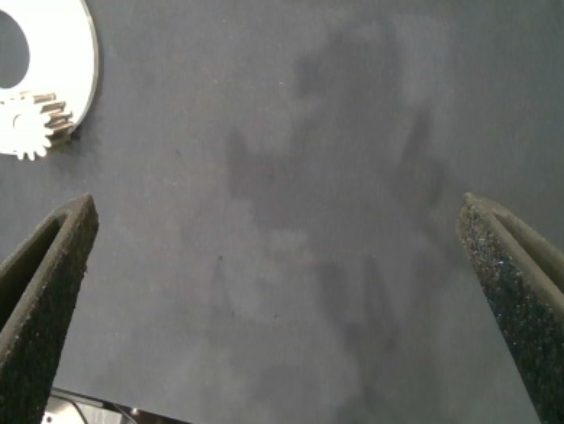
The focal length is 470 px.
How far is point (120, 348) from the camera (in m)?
0.38
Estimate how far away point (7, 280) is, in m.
0.09
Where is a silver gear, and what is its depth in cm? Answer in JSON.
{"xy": [42, 119], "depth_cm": 28.3}
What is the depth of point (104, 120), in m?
0.31
